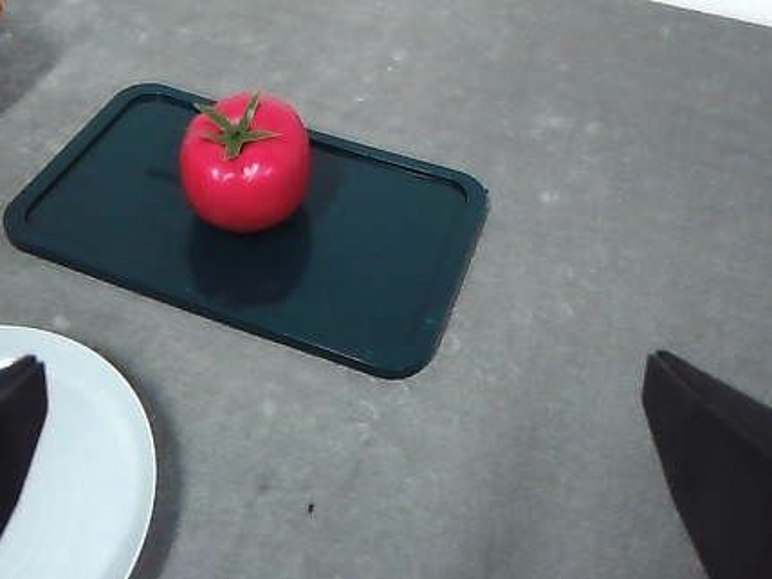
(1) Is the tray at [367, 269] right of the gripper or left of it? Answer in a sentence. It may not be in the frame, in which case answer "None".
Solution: I'd say right.
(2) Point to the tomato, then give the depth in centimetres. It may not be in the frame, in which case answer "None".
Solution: [244, 161], 45.5 centimetres
